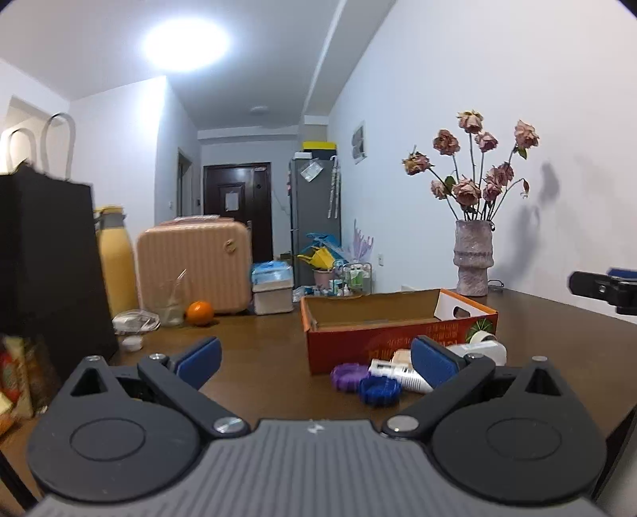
Input: Quick one: tapping the orange at (200, 313) to move it farther from the purple cap at (346, 378). left or right side, as seen in the image?
A) right B) left
Output: A
Input: Suppose the purple cap at (346, 378) is pushed on its left side, camera view. Does it slide toward the orange at (200, 313)?
A) no B) yes
Output: A
Input: A list sorted from nearest to farthest from the camera puts the orange at (200, 313) before the purple cap at (346, 378). Is that order correct or wrong?
A) correct B) wrong
Output: B
